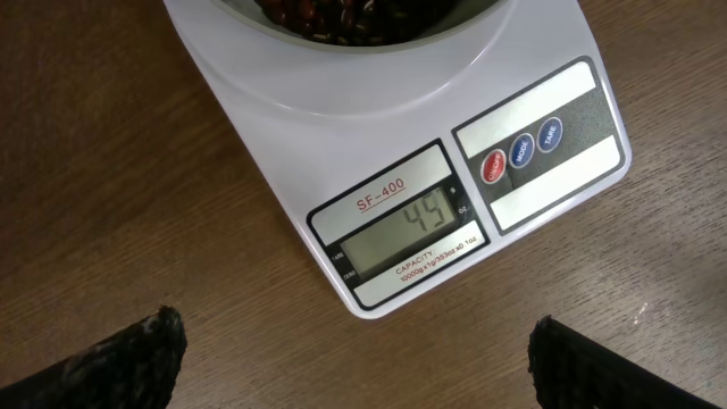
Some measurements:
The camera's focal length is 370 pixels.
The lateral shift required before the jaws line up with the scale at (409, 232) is 0.021 meters right.
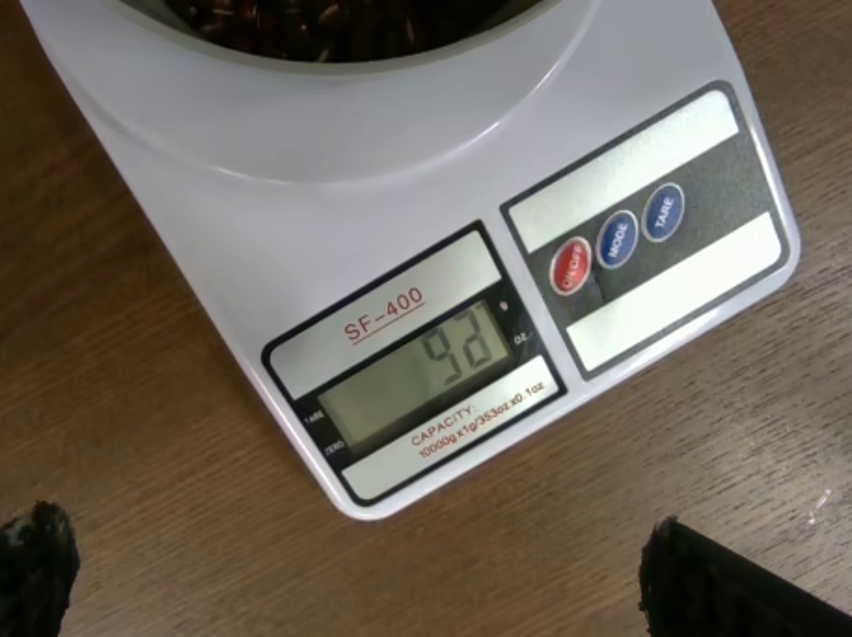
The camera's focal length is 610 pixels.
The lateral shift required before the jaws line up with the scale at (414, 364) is 0.013 meters right.
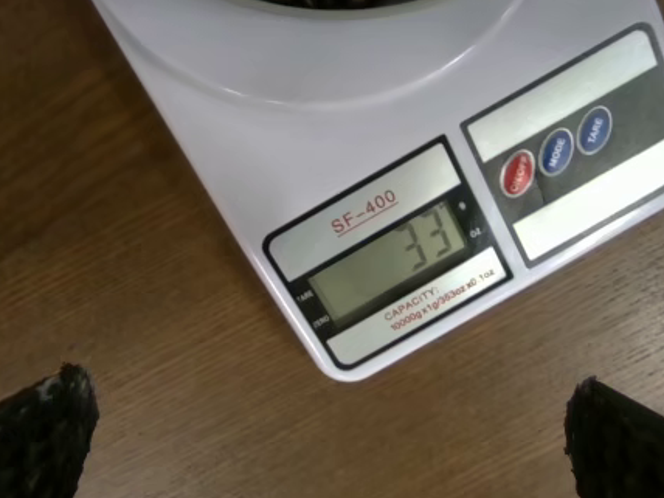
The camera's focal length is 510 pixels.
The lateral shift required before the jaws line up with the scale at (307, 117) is 0.009 meters left.
